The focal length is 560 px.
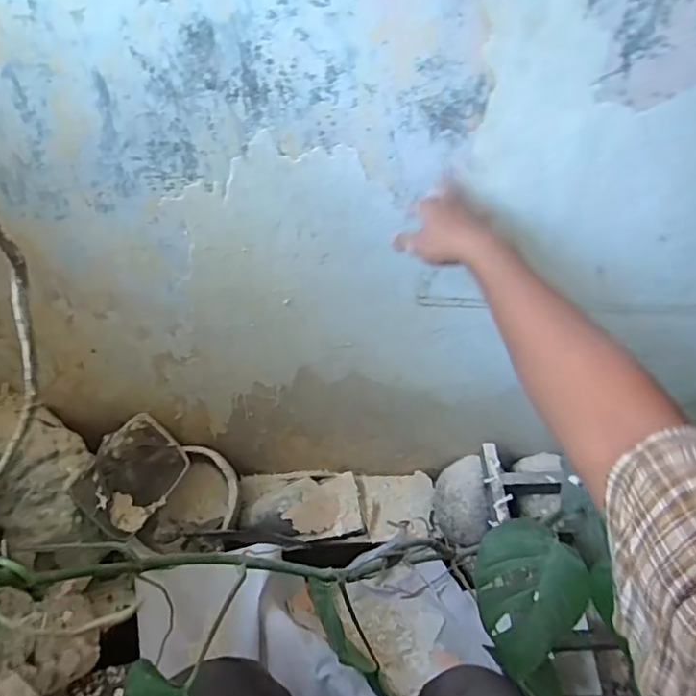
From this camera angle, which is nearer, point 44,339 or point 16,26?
point 16,26

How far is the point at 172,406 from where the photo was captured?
3.246 ft

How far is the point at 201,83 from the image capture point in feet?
2.027

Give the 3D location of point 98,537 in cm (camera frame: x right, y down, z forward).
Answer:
(-39.1, 29.6, 88.1)

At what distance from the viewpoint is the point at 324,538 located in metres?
1.044

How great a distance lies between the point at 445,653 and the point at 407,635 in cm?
8.0

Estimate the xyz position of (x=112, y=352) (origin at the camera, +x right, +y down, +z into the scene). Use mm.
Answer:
(-375, 8, 898)

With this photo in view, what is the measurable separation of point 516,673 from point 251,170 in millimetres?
724

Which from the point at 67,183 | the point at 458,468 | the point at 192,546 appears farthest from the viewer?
the point at 458,468

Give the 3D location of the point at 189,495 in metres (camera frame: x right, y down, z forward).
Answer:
(-0.295, 0.275, 1.047)

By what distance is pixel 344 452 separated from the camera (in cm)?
112.6

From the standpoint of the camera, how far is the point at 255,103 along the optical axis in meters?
0.633

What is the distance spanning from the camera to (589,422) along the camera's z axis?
417 mm

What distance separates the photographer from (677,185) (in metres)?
0.748

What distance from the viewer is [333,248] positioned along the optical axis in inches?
30.59

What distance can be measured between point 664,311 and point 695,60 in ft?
1.300

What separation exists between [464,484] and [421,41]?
73.6cm

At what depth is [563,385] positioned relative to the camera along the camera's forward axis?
437 millimetres

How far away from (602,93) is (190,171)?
0.490m

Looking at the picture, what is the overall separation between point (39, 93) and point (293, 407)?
0.604 m

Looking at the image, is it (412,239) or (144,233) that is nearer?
(412,239)

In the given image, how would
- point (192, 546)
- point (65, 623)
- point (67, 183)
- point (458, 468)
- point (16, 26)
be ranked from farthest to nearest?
point (458, 468)
point (192, 546)
point (65, 623)
point (67, 183)
point (16, 26)

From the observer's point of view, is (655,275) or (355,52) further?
(655,275)
